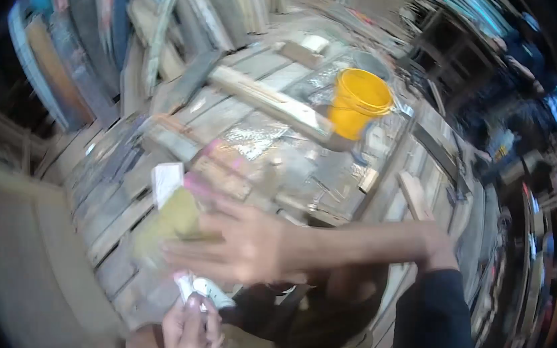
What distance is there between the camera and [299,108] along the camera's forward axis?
0.924 metres

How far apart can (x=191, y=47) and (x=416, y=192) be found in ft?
4.302

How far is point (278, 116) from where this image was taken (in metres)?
0.922

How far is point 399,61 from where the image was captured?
4.346ft

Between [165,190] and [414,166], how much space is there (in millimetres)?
1005

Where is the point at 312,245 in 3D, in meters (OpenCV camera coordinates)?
(0.036, 0.076, 0.208)

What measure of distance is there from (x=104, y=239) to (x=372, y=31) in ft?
8.176

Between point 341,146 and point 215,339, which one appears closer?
point 215,339

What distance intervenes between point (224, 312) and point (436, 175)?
3.746ft

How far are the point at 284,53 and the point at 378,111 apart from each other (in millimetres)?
711

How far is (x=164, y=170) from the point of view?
21.0 centimetres

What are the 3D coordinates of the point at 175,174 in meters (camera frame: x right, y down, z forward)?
(-0.116, 0.000, 0.211)

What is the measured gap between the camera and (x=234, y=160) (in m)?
0.803

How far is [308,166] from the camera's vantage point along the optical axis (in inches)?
33.61

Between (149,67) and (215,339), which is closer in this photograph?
(215,339)

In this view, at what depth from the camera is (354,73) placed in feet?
2.542

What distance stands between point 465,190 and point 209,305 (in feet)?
4.851

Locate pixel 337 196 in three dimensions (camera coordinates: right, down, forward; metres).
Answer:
(0.244, 0.091, 0.820)

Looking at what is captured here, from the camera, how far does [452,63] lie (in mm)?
1184

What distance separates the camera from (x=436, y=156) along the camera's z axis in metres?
0.896
